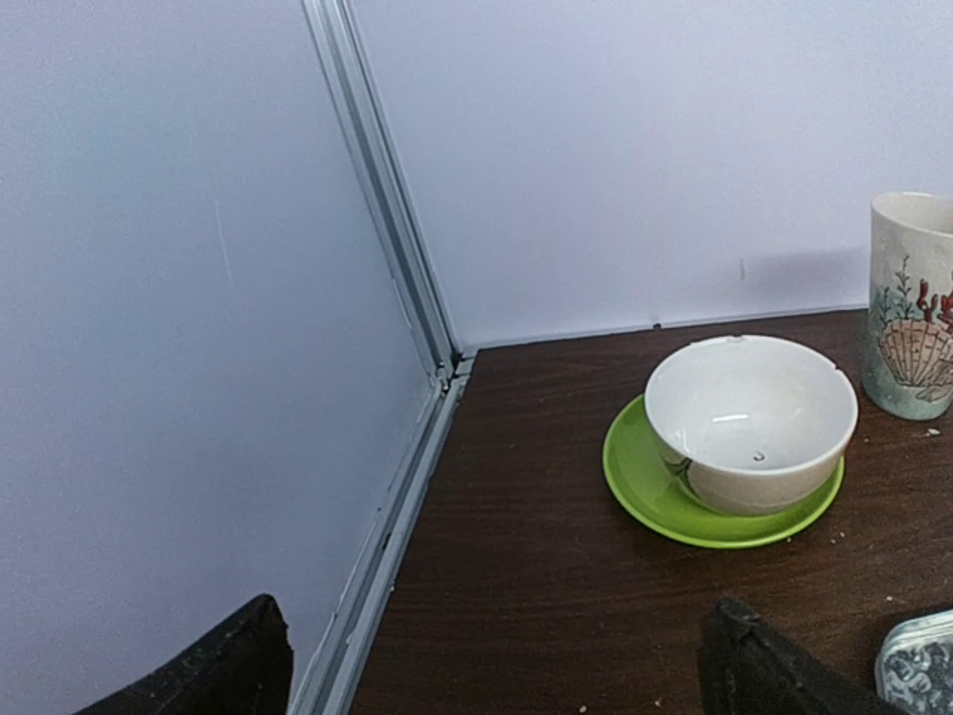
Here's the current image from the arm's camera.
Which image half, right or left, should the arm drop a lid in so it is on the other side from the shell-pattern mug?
left
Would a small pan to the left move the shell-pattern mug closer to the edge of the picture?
yes
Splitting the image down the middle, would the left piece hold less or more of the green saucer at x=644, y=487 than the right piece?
less
